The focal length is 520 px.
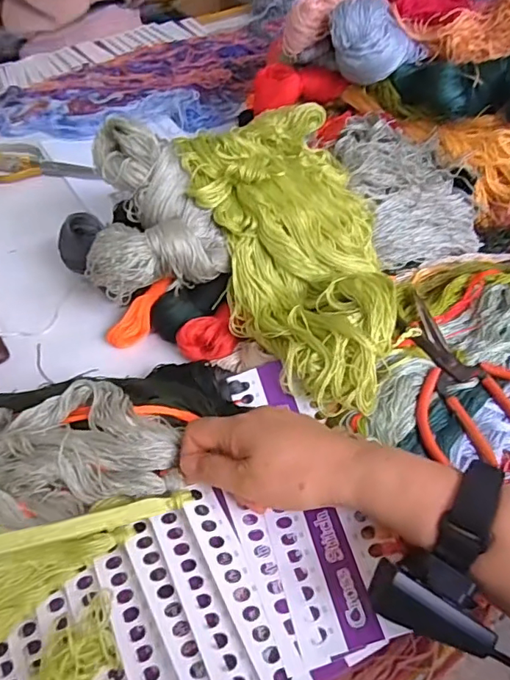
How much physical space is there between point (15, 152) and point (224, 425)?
0.662m

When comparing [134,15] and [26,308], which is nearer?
[26,308]

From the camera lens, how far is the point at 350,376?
1.419 ft

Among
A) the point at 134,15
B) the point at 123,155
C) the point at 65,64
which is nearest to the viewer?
the point at 123,155

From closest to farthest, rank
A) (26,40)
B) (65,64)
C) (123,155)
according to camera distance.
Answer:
(123,155) → (65,64) → (26,40)

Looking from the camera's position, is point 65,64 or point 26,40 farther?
point 26,40

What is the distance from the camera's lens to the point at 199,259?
51.7 cm

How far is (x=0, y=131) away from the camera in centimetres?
86.6

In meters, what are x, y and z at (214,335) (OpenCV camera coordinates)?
(-0.041, -0.005, 0.528)

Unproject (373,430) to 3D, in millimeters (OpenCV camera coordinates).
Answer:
(96, 74, 419)

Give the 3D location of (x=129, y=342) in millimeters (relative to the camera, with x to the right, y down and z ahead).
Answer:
(-136, 3, 559)

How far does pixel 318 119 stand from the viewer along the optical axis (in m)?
0.690

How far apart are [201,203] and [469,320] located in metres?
0.289

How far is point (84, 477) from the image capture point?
38.1 cm

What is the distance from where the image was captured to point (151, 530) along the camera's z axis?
0.380 meters

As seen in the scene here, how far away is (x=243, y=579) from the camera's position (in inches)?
13.87

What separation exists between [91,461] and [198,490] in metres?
0.083

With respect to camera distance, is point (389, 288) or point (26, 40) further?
point (26, 40)

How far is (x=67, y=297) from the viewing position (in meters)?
0.619

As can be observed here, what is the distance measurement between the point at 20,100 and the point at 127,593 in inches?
33.96

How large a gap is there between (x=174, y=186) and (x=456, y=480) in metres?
0.391

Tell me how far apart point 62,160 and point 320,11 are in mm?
425

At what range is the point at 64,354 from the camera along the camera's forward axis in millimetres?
559
